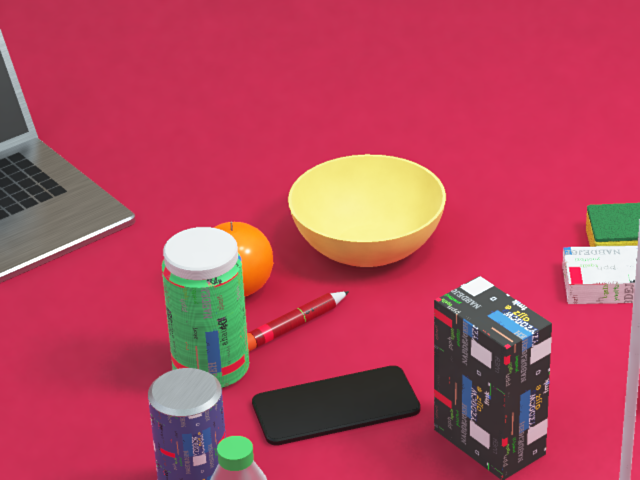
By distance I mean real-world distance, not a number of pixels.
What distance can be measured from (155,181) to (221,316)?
410 mm

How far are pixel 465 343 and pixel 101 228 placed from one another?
0.549m

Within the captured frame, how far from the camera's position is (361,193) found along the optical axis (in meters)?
2.031

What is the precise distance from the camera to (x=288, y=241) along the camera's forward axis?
2004mm

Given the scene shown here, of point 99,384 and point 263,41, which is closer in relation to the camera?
point 99,384

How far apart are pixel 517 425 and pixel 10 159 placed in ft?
2.570

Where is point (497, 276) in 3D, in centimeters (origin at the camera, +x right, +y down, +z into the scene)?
(19.1, 3.9, 193.6)

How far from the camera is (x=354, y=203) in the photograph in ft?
6.657

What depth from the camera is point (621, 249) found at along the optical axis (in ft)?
6.302

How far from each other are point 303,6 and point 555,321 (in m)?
0.764

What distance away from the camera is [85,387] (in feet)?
5.931

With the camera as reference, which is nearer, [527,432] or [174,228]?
[527,432]

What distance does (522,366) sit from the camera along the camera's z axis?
1.611 m

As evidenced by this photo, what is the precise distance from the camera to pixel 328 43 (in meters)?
2.372

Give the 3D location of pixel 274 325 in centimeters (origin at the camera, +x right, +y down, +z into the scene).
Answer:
(-4.7, 8.8, 185.2)

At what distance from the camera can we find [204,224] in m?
2.037

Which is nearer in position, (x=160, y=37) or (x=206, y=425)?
(x=206, y=425)

